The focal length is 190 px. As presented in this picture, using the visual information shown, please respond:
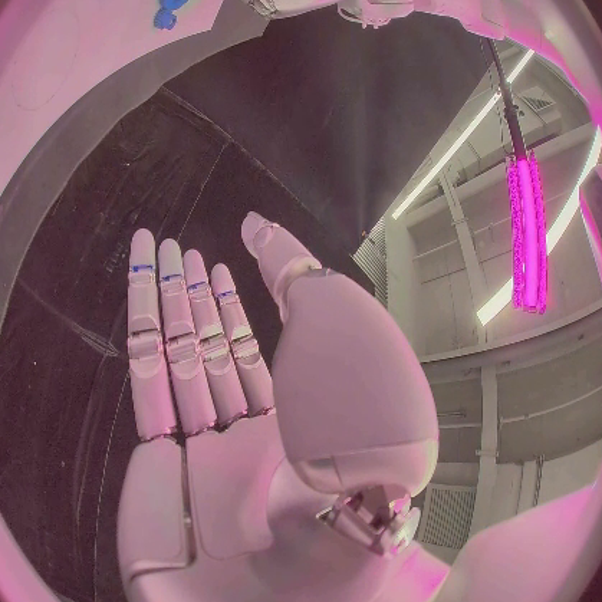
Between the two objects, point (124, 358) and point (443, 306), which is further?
point (443, 306)

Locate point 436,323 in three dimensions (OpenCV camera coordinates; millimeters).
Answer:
(1847, 253, 2291)

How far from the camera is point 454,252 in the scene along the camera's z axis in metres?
2.262

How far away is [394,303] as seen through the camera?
194.6cm

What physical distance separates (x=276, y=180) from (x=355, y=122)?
0.422 metres

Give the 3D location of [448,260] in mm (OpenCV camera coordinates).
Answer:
(2139, -451, 2320)

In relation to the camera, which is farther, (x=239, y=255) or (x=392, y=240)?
(x=392, y=240)

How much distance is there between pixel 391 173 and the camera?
88.6cm

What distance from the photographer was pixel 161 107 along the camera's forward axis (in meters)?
0.490

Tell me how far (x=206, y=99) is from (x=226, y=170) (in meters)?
0.259

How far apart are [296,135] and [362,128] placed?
30.4cm

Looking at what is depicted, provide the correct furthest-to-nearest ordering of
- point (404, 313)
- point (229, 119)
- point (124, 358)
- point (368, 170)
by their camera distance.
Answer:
point (404, 313), point (368, 170), point (229, 119), point (124, 358)

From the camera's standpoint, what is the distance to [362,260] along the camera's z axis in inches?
64.18

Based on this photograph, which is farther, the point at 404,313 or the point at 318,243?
the point at 404,313

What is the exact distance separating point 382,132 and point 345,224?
17.93 inches

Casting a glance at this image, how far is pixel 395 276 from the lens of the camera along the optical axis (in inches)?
82.25

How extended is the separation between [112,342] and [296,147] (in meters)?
0.927

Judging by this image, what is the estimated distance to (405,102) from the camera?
0.635 metres

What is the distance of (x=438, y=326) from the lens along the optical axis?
88.15 inches

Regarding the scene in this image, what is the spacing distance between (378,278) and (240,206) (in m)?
1.454

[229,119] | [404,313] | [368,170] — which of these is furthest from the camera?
[404,313]

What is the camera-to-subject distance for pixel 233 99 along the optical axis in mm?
573

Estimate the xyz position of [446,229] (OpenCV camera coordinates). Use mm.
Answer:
(2238, -863, 2434)
